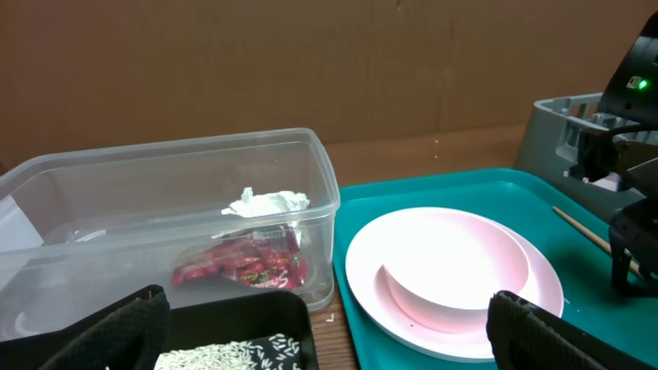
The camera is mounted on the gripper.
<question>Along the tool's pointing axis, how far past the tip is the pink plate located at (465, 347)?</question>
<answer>About 0.098 m along the axis.</answer>
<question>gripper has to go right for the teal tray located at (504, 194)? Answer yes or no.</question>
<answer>yes</answer>
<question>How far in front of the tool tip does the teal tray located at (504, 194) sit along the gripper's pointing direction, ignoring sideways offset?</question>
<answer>0.327 m more.</answer>
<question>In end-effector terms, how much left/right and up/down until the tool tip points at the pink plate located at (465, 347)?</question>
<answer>Shift 0.101 m right and 0.145 m down.</answer>
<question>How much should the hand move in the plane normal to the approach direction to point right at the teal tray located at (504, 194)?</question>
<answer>It's 0.234 m right and 0.136 m down in the gripper's frame.</answer>
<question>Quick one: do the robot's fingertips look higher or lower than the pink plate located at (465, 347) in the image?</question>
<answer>In the image, the robot's fingertips appear higher than the pink plate located at (465, 347).</answer>
